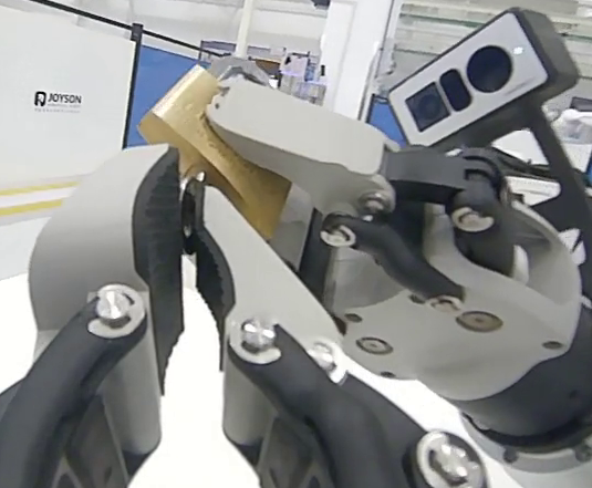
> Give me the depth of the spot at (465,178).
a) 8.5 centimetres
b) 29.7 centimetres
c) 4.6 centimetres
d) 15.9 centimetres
d
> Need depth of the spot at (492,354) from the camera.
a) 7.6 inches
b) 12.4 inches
a
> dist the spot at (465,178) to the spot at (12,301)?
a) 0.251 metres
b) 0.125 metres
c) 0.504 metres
c
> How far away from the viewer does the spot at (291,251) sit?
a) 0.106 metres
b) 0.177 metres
b
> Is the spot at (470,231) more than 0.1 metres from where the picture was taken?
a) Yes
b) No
a
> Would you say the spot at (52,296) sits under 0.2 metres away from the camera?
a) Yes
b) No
a
